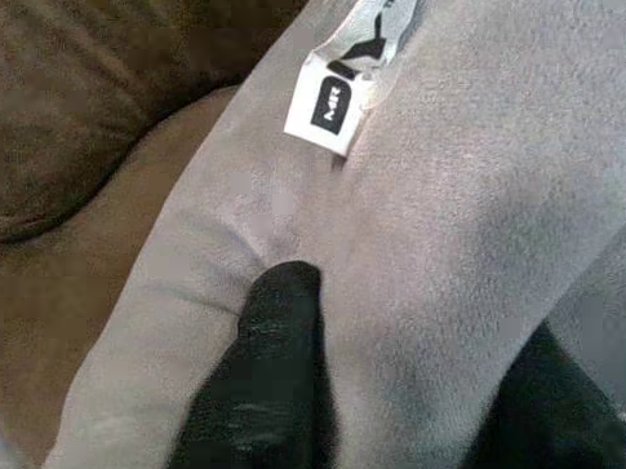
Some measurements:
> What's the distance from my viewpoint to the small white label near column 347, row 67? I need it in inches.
3.7 in
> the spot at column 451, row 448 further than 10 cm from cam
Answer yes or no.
no
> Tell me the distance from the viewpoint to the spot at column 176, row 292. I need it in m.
0.126 m
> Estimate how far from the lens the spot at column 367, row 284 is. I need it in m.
0.070 m
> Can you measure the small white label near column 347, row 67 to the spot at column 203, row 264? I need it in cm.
5.7 cm
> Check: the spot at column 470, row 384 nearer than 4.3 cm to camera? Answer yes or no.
no
